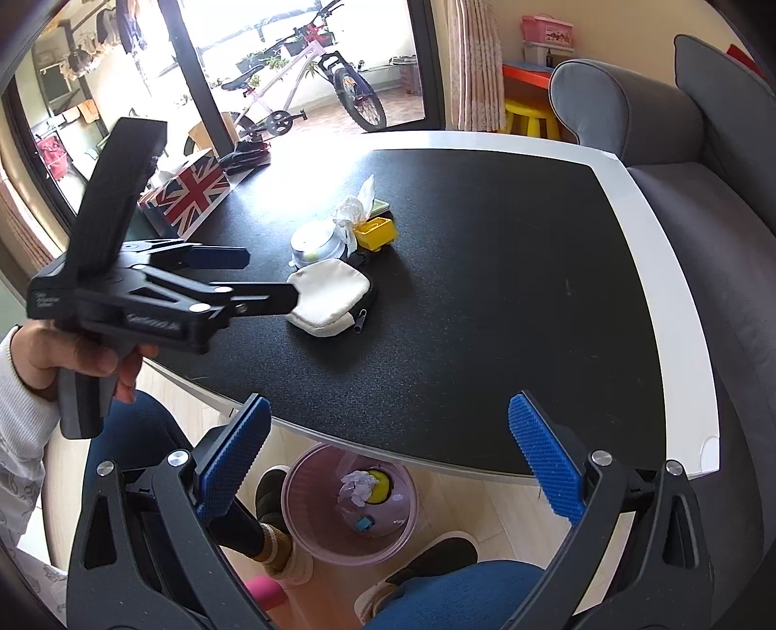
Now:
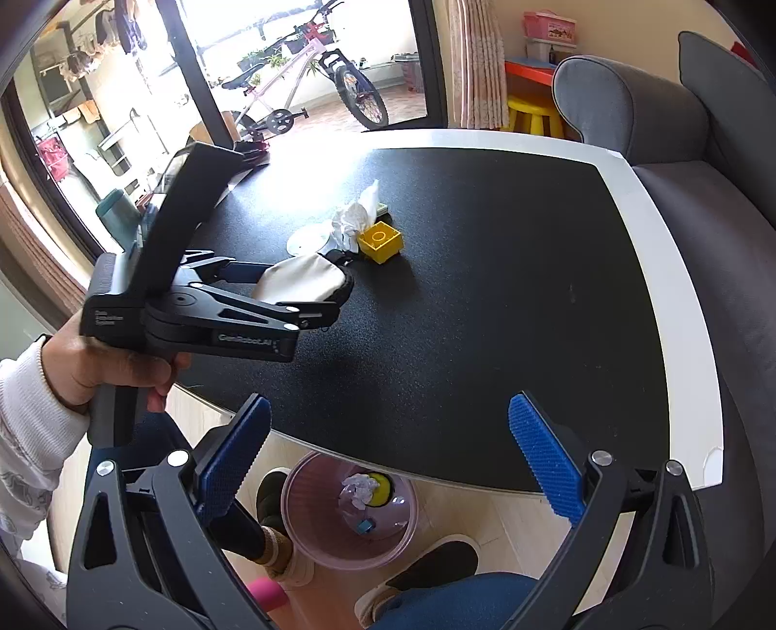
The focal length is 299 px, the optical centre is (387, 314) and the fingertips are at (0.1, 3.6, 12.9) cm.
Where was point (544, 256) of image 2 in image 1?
[541, 253]
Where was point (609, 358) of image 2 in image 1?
[605, 351]
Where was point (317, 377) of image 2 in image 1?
[321, 366]
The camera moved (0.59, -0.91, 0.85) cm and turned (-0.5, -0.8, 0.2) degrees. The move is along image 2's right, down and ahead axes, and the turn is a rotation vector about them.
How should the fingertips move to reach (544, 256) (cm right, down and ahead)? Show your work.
Same point in image 1: (541, 253)
Lens distortion: too large to triangulate
Estimated depth: about 25.7 cm
Right of the camera: about 15.2 cm
Down from the camera: about -5.6 cm
Offset = (right, down, depth) - fingertips = (15.2, -5.6, 25.7) - (0.1, 3.6, 12.9) = (15.1, -9.2, 12.8) cm
Would closing now pinch that exact spot? no
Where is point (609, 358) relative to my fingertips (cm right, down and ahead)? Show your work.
Same point in image 1: (605, 351)
Lens distortion: too large to triangulate
Estimated depth: about 18.6 cm
Right of the camera: about 17.5 cm
Down from the camera: about 3.5 cm
Offset = (right, down, depth) - fingertips = (17.5, 3.5, 18.6) - (0.1, 3.6, 12.9) = (17.4, -0.1, 5.7) cm
Would closing now pinch that exact spot? no
